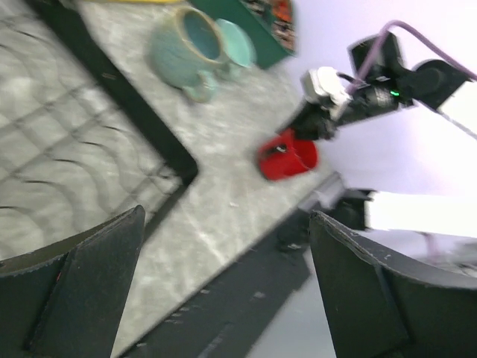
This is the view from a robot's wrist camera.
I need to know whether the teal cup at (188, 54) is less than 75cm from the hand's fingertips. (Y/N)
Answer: Y
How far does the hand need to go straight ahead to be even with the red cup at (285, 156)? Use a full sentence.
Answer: The along-axis distance from the fingertips to the red cup at (285, 156) works out to 27.7cm.
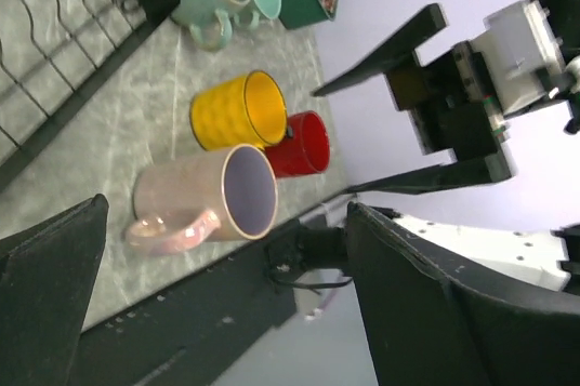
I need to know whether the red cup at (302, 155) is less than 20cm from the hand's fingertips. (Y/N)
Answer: N
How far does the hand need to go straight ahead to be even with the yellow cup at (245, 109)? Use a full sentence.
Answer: The along-axis distance from the fingertips to the yellow cup at (245, 109) works out to 24.9cm.
